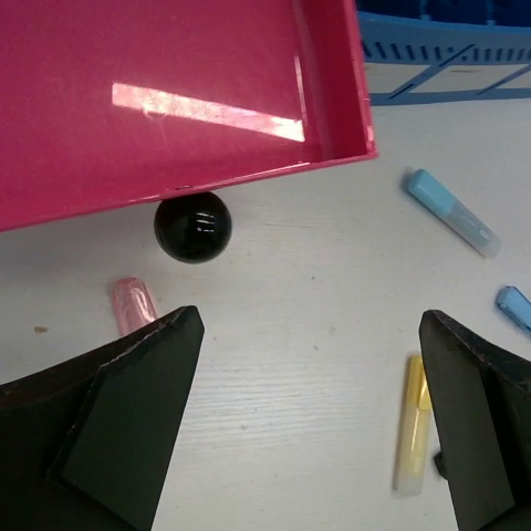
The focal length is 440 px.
Seen from the wrist camera, if a straight sideways move brings the gripper against the yellow marker @ [417, 404], which side of the yellow marker @ [417, 404], right or left, stays untouched?
1) right
2) left

1

From the wrist camera's view, which side of the yellow marker @ [417, 404] faces toward the gripper: left or right?
1) left
2) right

1

